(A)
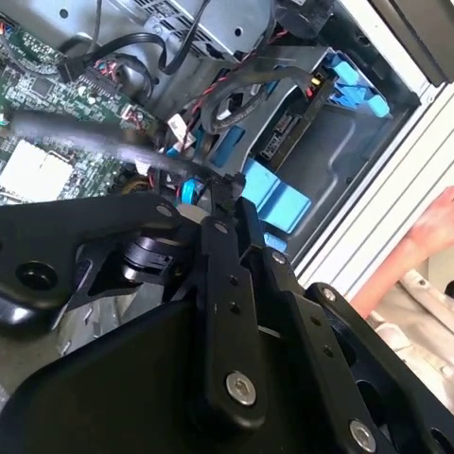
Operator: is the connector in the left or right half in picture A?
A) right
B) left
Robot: B)
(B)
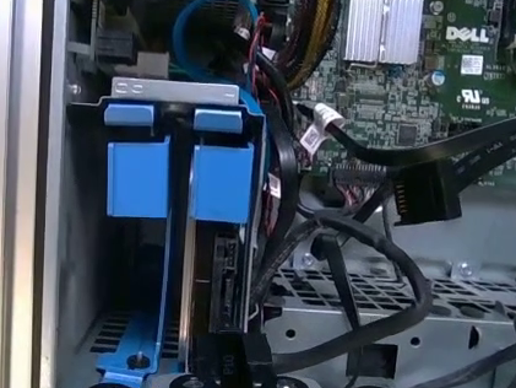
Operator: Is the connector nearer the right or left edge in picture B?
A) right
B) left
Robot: A)
